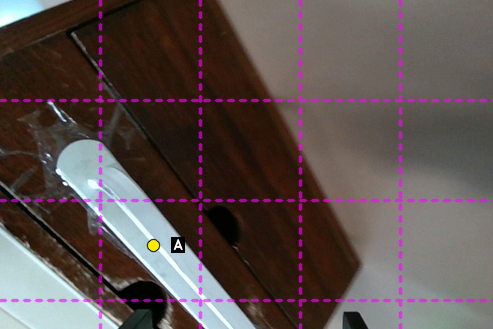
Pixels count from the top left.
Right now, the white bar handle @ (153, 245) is 8 cm from the gripper tips.
